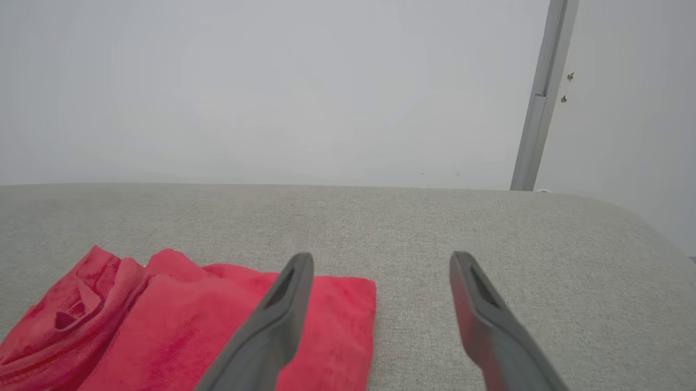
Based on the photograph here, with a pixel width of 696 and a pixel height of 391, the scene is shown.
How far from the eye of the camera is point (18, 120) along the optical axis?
0.644m

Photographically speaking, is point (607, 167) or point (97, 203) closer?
point (97, 203)

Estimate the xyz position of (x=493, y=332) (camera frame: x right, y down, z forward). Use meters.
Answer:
(0.033, 0.031, 0.073)

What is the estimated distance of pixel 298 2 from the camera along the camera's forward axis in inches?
20.24

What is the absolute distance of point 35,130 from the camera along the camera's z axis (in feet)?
2.138

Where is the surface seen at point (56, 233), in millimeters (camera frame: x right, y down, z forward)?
(-330, 43, 394)

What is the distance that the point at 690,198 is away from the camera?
619 mm

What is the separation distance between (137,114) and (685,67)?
0.955 metres

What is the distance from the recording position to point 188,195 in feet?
1.479

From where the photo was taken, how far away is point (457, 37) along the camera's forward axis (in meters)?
0.517

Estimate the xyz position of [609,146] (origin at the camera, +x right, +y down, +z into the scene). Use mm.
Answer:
(489, -93, 589)

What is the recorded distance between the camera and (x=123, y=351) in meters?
0.184

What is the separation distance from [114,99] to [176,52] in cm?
15.2

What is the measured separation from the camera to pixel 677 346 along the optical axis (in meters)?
0.214

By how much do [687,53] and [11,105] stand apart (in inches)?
46.76

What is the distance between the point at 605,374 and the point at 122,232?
1.487 ft

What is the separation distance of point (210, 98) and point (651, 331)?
2.139 ft

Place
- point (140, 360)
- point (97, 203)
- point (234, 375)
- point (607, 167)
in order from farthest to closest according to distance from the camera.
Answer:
point (607, 167), point (97, 203), point (140, 360), point (234, 375)

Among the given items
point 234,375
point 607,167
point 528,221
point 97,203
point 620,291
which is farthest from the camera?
point 607,167

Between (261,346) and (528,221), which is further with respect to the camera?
(528,221)

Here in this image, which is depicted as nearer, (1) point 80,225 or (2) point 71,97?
(1) point 80,225

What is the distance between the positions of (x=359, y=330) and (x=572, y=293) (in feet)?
0.602

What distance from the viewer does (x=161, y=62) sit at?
1.889 feet
